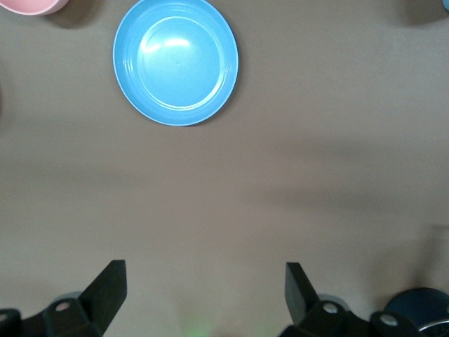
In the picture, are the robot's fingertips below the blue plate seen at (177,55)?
yes
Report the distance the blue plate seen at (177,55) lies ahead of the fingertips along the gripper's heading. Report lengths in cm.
approx. 30.4 cm
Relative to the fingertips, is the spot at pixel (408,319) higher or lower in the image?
lower
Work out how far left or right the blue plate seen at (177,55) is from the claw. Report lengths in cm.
6.6 cm left
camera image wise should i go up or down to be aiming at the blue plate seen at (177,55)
up
